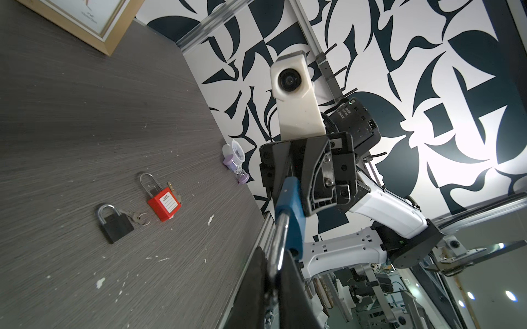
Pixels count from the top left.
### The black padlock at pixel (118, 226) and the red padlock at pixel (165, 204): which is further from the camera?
the red padlock

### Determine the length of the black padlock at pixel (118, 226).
51 mm or so.

